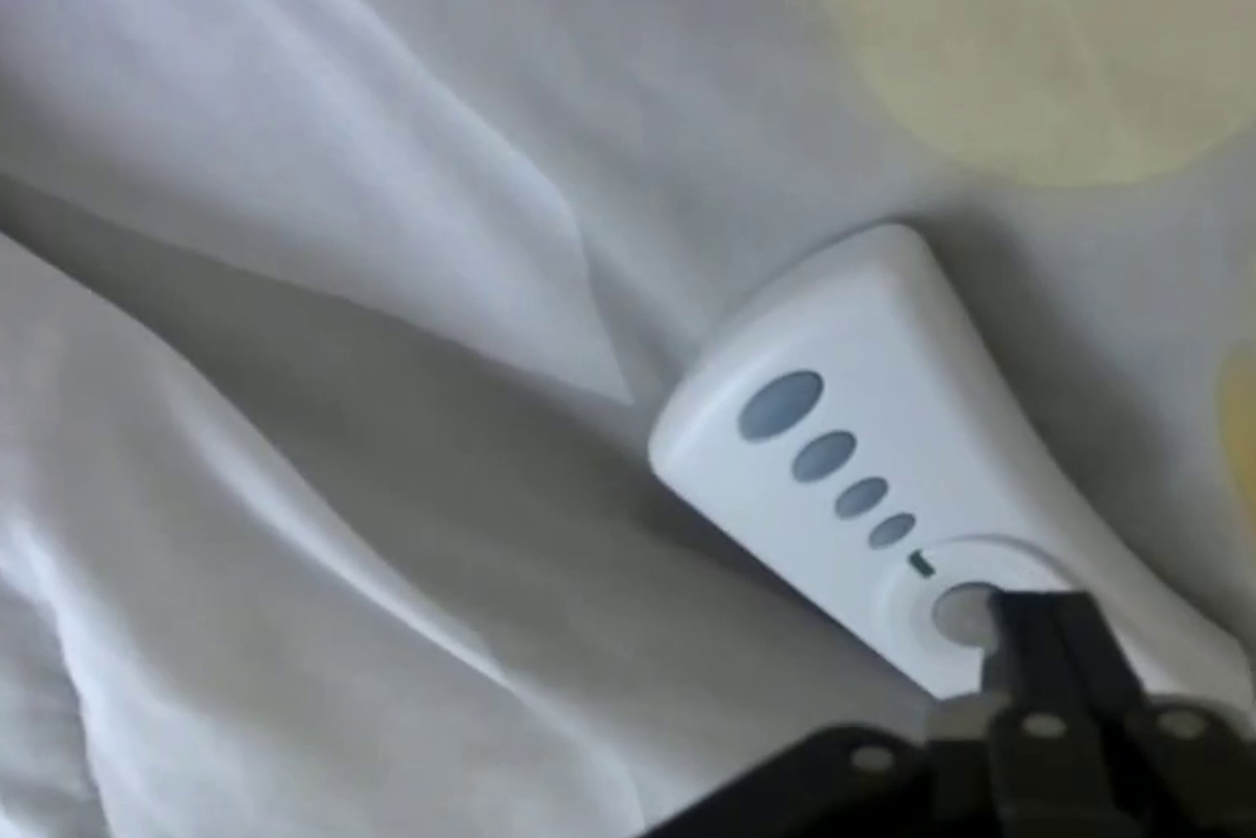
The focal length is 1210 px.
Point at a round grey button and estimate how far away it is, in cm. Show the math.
Location: (786, 398)
Opposite edges: (739, 431), (820, 377)
Apparent size = √((820 - 739)² + (431 - 377)²) = 97 px
Physical size ≈ 1.7 cm
Distance = focal length · physical size / apparent size = 1210 · 1.7 / 97 = 21.2 cm
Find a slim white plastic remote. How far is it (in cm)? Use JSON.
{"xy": [846, 444], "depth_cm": 20.6}
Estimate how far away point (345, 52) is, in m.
0.19
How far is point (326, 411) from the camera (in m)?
0.23
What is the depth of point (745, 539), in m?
0.22
